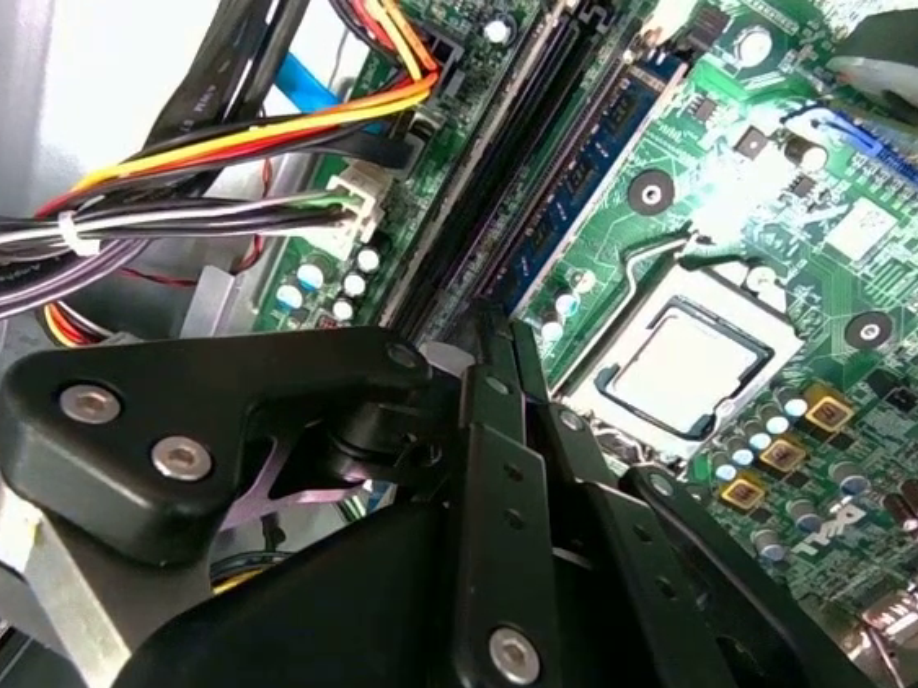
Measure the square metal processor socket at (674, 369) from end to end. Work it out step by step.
Physical size ≈ 5.5 cm
Endpoints: (622, 431), (743, 290)
Size in the image = √((743 - 622)² + (431 - 290)²) = 186 px
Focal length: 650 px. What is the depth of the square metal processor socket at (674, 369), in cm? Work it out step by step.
Depth = focal length · physical size / size in the image = 650 · 5.5 / 186 = 19.2 cm
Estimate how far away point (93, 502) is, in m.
0.071
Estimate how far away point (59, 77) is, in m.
0.190
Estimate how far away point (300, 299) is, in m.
0.190
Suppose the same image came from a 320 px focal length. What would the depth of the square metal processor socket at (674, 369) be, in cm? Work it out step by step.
Depth = focal length · physical size / size in the image = 320 · 5.5 / 186 = 9.5 cm
